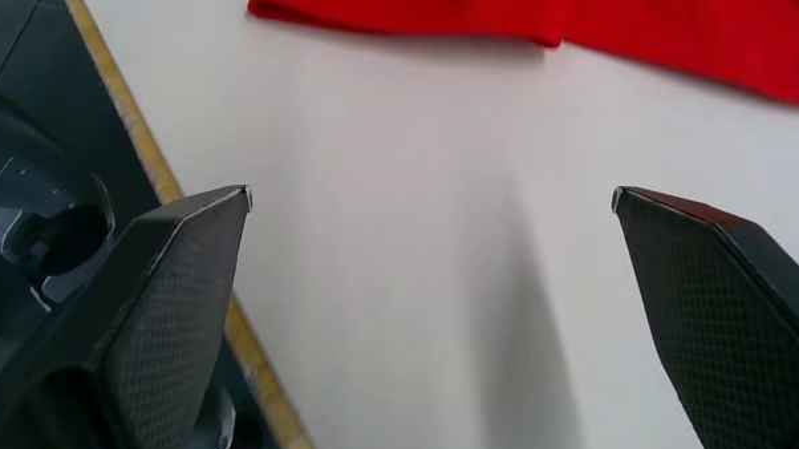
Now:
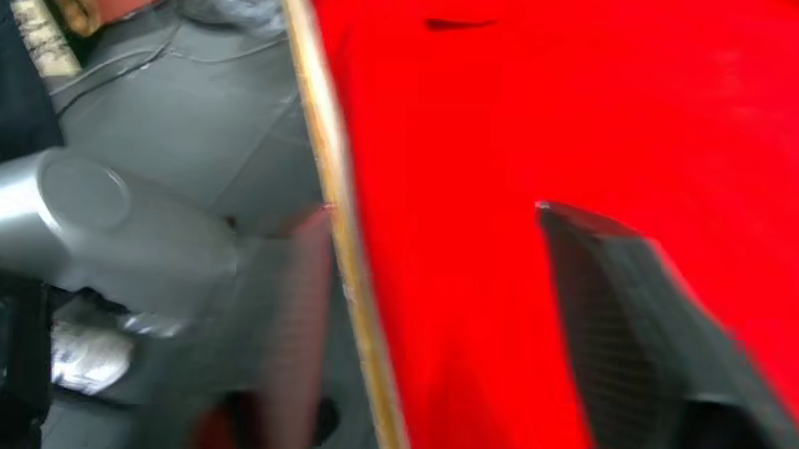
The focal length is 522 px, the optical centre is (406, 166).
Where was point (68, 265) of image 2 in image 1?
out of view
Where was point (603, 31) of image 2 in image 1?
out of view
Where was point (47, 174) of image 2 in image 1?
out of view
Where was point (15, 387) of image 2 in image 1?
out of view
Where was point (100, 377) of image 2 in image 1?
out of view
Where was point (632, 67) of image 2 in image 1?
out of view
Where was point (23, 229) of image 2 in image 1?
out of view
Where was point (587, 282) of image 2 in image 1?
on the gripper
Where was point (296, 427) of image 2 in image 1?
on the gripper
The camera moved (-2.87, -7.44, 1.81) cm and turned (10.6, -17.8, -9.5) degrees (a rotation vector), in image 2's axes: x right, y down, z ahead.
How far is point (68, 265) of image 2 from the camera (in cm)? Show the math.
Same point in image 1: out of view, so can't triangulate
Depth ≈ 28.1 cm
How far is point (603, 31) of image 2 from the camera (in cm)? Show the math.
Same point in image 1: out of view, so can't triangulate
Depth ≈ 25.4 cm
